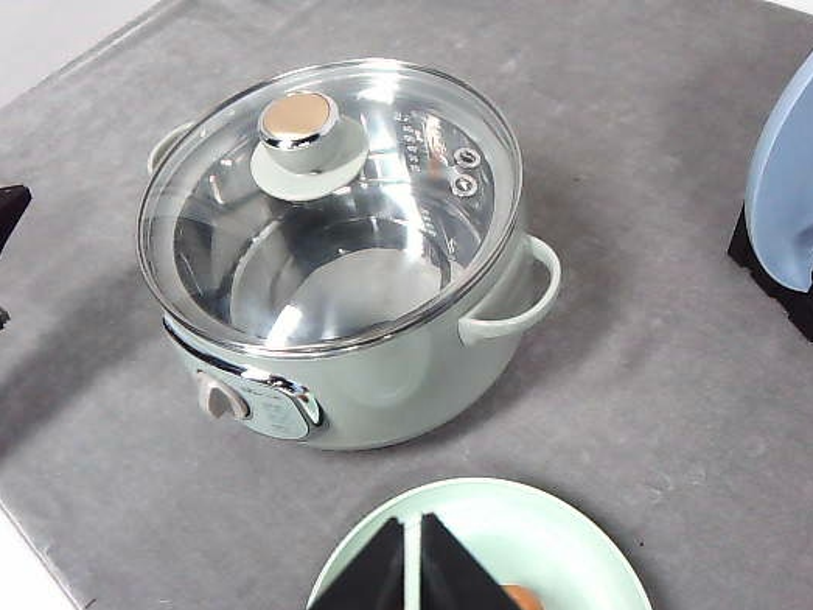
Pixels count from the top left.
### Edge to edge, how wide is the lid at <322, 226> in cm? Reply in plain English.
Something like 24 cm.

